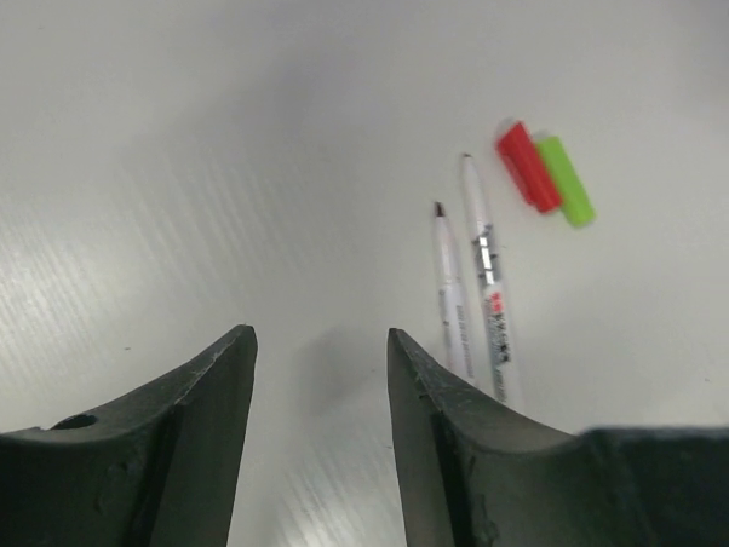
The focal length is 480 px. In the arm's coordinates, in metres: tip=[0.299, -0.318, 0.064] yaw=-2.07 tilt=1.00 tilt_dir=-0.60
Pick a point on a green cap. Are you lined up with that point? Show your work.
Green cap: pixel (577, 206)
Going straight down, the gripper lands at: (326, 342)
Gap right in the image ≈ 0.110 m
Gap up in the image ≈ 0.060 m
Image right, in the arm's axes = (cos(yaw), sin(yaw)) = (cos(-2.07), sin(-2.07)) = (-0.479, -0.878)
Image up, in the arm's axes = (-sin(yaw), cos(yaw)) = (0.878, -0.479)
Move = gap right · image right + gap up · image up = 0.110 · (-0.479, -0.878) + 0.060 · (0.878, -0.479) = (0.000, -0.125) m
Target = tip + move = (0.299, -0.318) + (0.000, -0.125) = (0.299, -0.443) m
Distance to move = √(0.000² + (-0.125)²) = 0.125 m
Lined up (within 0.02 m)? 0.125 ≥ 0.02, so no
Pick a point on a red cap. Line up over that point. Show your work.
Red cap: pixel (517, 151)
Going straight down, the gripper lands at: (326, 342)
Gap right in the image ≈ 0.083 m
Gap up in the image ≈ 0.083 m
Image right, in the arm's axes = (cos(yaw), sin(yaw)) = (cos(-2.07), sin(-2.07)) = (-0.479, -0.878)
Image up, in the arm's axes = (-sin(yaw), cos(yaw)) = (0.878, -0.479)
Move = gap right · image right + gap up · image up = 0.083 · (-0.479, -0.878) + 0.083 · (0.878, -0.479) = (0.033, -0.113) m
Target = tip + move = (0.299, -0.318) + (0.033, -0.113) = (0.332, -0.431) m
Distance to move = √(0.033² + (-0.113)²) = 0.118 m
Lined up to begin with (within 0.02 m)? 0.118 ≥ 0.02, so no
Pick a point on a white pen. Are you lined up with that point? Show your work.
White pen: pixel (506, 379)
Going straight down, the gripper lands at: (326, 342)
Gap right in the image ≈ 0.074 m
Gap up in the image ≈ -0.015 m
Image right, in the arm's axes = (cos(yaw), sin(yaw)) = (cos(-2.07), sin(-2.07)) = (-0.479, -0.878)
Image up, in the arm's axes = (-sin(yaw), cos(yaw)) = (0.878, -0.479)
Move = gap right · image right + gap up · image up = 0.074 · (-0.479, -0.878) + (-0.015) · (0.878, -0.479) = (-0.049, -0.058) m
Target = tip + move = (0.299, -0.318) + (-0.049, -0.058) = (0.250, -0.376) m
Distance to move = √((-0.049)² + (-0.058)²) = 0.076 m
Lined up (within 0.02 m)? 0.076 ≥ 0.02, so no
